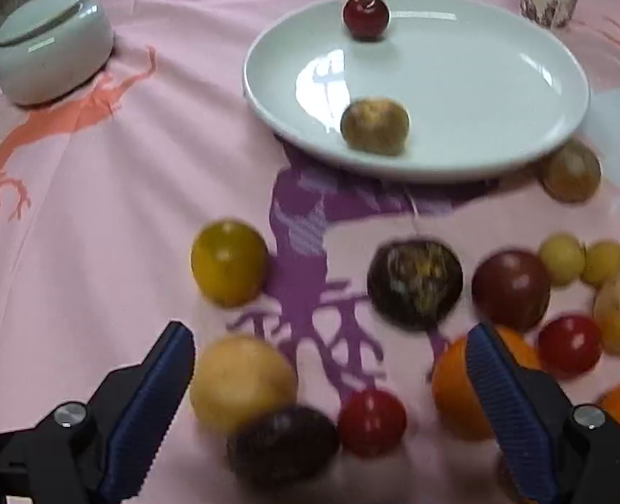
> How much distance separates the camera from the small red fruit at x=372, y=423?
0.160 m
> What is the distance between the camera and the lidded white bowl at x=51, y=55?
0.331 m
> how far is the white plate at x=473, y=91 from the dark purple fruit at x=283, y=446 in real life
0.277 m
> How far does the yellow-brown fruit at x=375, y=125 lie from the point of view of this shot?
0.241 m
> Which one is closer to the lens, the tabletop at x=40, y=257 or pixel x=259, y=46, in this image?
the tabletop at x=40, y=257
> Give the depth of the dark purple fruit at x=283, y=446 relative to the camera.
0.145 m
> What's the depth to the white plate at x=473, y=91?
0.301 m
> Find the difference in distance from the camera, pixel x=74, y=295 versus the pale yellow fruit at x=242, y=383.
0.061 m
